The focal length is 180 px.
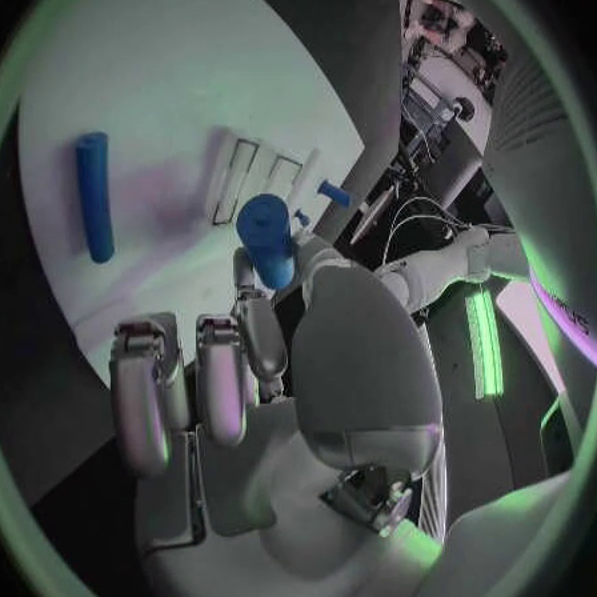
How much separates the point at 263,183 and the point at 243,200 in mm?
19

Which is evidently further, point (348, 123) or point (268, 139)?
point (348, 123)

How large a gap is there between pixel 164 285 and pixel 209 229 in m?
0.056

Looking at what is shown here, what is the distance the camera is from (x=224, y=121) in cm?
8.2

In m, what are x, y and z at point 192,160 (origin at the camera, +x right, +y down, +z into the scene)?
(-0.062, -0.066, 0.083)

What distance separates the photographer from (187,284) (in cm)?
15.4

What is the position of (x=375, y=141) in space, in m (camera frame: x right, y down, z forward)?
(0.161, -0.256, 0.297)

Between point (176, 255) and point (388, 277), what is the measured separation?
0.389 metres

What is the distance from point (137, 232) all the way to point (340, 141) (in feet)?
0.787

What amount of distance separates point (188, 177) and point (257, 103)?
60 mm

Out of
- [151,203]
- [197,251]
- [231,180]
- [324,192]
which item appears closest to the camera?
[151,203]

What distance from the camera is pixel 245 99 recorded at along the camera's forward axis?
81 mm

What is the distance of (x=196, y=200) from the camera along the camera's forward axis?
10.5cm

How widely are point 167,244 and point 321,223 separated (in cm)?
34.9

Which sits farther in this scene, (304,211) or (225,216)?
(304,211)

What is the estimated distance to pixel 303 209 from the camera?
0.817ft

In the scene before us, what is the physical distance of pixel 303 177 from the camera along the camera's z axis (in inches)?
7.46

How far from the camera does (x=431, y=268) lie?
365 millimetres

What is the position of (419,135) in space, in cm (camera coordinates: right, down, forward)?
(87.9, -92.7, 91.5)

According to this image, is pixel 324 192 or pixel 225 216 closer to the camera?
pixel 225 216

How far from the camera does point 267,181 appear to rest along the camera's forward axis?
0.131 m

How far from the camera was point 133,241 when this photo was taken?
80mm

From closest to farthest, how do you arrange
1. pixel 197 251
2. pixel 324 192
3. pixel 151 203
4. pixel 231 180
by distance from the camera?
pixel 151 203 < pixel 231 180 < pixel 197 251 < pixel 324 192
